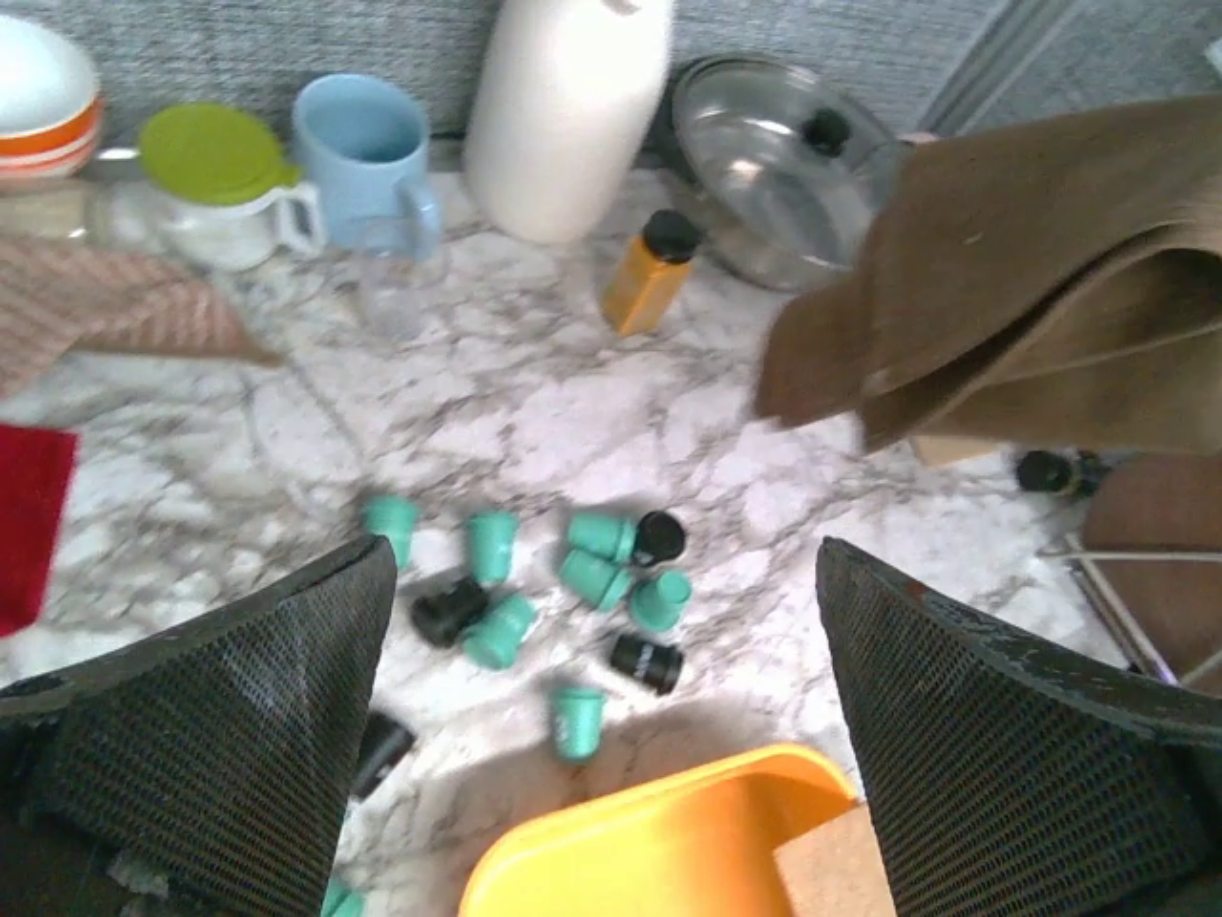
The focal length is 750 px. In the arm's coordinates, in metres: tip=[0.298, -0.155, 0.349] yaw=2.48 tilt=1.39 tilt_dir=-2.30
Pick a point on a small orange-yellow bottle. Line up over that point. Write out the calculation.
Small orange-yellow bottle: pixel (655, 266)
Spot straight below the gripper: (407, 752)
Offset right in the picture ≈ 0.131 m
Offset up in the picture ≈ 0.339 m
Picture right, in the arm's axes = (cos(yaw), sin(yaw)) = (cos(2.48), sin(2.48)) = (-0.789, 0.614)
Picture up, in the arm's axes = (-sin(yaw), cos(yaw)) = (-0.614, -0.789)
Move = offset right · picture right + offset up · picture up = 0.131 · (-0.789, 0.614) + 0.339 · (-0.614, -0.789) = (-0.312, -0.187) m
New position = tip + move = (0.298, -0.155) + (-0.312, -0.187) = (-0.014, -0.342) m
Distance to move = √((-0.312)² + (-0.187)²) = 0.364 m
Lined up before moving (within 0.02 m)? 0.364 ≥ 0.02, so no
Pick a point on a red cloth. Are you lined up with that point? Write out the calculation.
Red cloth: pixel (35, 457)
Spot straight below the gripper: (407, 752)
Offset right in the picture ≈ -0.232 m
Offset up in the picture ≈ 0.155 m
Picture right, in the arm's axes = (cos(yaw), sin(yaw)) = (cos(2.48), sin(2.48)) = (-0.789, 0.614)
Picture up, in the arm's axes = (-sin(yaw), cos(yaw)) = (-0.614, -0.789)
Move = offset right · picture right + offset up · picture up = -0.232 · (-0.789, 0.614) + 0.155 · (-0.614, -0.789) = (0.088, -0.265) m
New position = tip + move = (0.298, -0.155) + (0.088, -0.265) = (0.386, -0.420) m
Distance to move = √(0.088² + (-0.265)²) = 0.279 m
Lined up (within 0.02 m)? 0.279 ≥ 0.02, so no
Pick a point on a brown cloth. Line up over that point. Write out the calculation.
Brown cloth: pixel (69, 297)
Spot straight below the gripper: (407, 752)
Offset right in the picture ≈ -0.232 m
Offset up in the picture ≈ 0.243 m
Picture right, in the arm's axes = (cos(yaw), sin(yaw)) = (cos(2.48), sin(2.48)) = (-0.789, 0.614)
Picture up, in the arm's axes = (-sin(yaw), cos(yaw)) = (-0.614, -0.789)
Move = offset right · picture right + offset up · picture up = -0.232 · (-0.789, 0.614) + 0.243 · (-0.614, -0.789) = (0.034, -0.334) m
New position = tip + move = (0.298, -0.155) + (0.034, -0.334) = (0.332, -0.489) m
Distance to move = √(0.034² + (-0.334)²) = 0.336 m
Lined up before moving (within 0.02 m)? 0.336 ≥ 0.02, so no
